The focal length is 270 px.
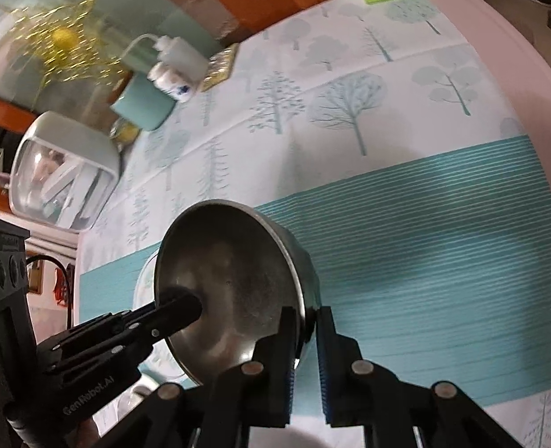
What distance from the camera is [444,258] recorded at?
0.19 metres

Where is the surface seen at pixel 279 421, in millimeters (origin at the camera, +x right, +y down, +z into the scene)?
(0, 54, 61)

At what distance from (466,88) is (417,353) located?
0.27 m

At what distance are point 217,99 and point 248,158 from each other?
17.6 cm

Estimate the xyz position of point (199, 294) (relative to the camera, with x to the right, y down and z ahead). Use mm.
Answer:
(-53, 47, 176)

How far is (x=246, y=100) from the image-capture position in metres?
0.39

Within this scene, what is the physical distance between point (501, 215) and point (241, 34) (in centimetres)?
58.6

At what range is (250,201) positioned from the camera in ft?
1.07

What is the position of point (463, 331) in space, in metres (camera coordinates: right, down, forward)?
(0.149, 0.085, 0.168)

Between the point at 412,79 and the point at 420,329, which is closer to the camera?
the point at 420,329

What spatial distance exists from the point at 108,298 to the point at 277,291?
521 millimetres

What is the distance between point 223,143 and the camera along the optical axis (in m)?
0.39

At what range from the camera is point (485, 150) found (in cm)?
18.9

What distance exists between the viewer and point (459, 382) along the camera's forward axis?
156mm

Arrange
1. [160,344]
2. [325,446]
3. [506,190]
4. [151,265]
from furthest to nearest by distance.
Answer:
[151,265]
[160,344]
[325,446]
[506,190]

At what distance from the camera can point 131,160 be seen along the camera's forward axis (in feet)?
1.93

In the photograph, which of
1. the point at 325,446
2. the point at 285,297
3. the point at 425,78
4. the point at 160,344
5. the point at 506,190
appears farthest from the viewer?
the point at 160,344

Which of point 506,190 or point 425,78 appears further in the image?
point 425,78

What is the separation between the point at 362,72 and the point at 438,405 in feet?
1.12

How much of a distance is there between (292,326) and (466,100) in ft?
0.90

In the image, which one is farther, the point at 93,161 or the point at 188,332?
the point at 93,161

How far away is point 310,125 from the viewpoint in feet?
1.01

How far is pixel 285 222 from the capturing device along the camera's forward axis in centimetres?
29.0
